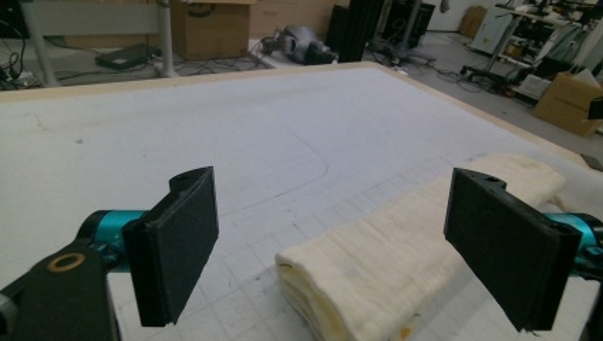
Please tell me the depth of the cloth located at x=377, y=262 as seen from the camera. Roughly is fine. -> Around 18cm.
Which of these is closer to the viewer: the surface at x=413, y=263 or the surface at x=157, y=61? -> The surface at x=413, y=263 is in front.
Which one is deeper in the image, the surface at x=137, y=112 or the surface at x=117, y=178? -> Farther: the surface at x=137, y=112
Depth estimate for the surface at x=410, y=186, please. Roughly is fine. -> Around 29cm.
